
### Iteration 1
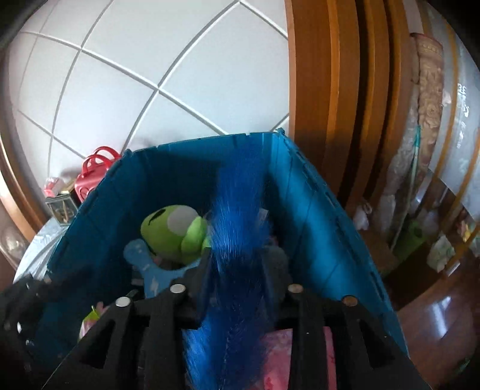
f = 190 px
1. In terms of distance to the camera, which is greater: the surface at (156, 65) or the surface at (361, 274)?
the surface at (156, 65)
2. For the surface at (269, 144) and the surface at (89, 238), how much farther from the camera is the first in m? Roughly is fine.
0.20m
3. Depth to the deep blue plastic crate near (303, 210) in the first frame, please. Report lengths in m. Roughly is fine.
0.28m
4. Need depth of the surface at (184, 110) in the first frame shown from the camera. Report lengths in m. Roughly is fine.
0.55m

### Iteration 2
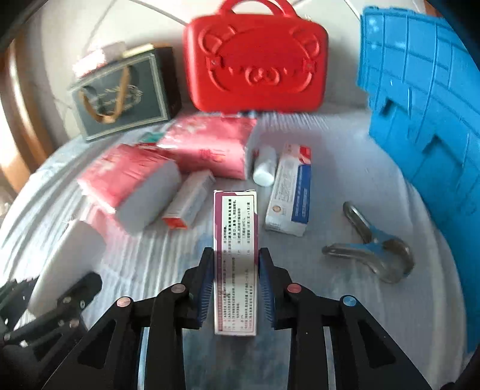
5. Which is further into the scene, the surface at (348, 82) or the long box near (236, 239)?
the surface at (348, 82)
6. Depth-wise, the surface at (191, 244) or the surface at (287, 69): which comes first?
the surface at (191, 244)
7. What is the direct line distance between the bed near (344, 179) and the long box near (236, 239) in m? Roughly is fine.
0.19m
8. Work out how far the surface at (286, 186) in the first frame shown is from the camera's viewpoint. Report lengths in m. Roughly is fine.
0.36m
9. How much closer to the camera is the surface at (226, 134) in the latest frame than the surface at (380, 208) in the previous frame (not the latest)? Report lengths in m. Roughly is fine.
0.52m
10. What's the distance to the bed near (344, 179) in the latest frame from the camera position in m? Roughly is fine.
0.22m
